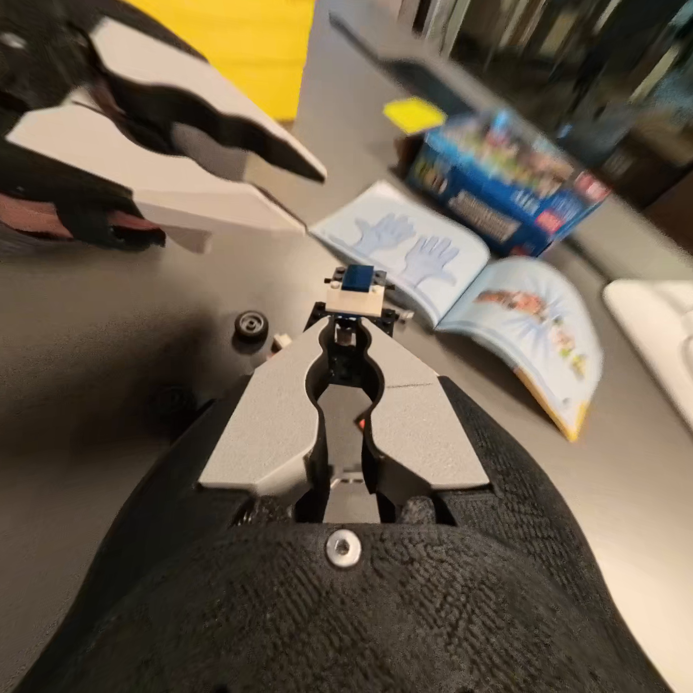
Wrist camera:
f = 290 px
range the table at (112, 337) to the loose black wheel at (253, 325): 8.1 cm
the open booklet at (468, 284) depth: 24.9 cm
camera range to the loose black wheel at (253, 325): 18.8 cm
